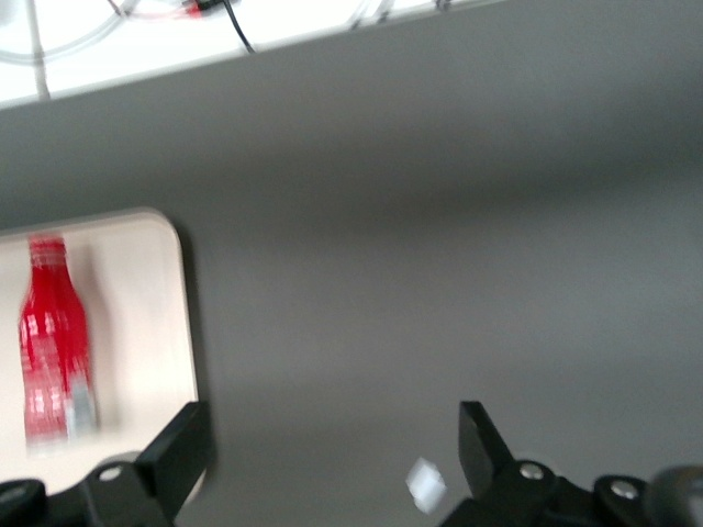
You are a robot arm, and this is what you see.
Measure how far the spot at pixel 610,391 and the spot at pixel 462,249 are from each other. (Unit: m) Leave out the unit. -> 0.181
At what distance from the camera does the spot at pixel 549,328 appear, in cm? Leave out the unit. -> 38.1
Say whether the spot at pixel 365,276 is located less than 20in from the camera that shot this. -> Yes
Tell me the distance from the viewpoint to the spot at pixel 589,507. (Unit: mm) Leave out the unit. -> 90
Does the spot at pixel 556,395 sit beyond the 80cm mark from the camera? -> No
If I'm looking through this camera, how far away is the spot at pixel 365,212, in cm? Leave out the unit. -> 40.1
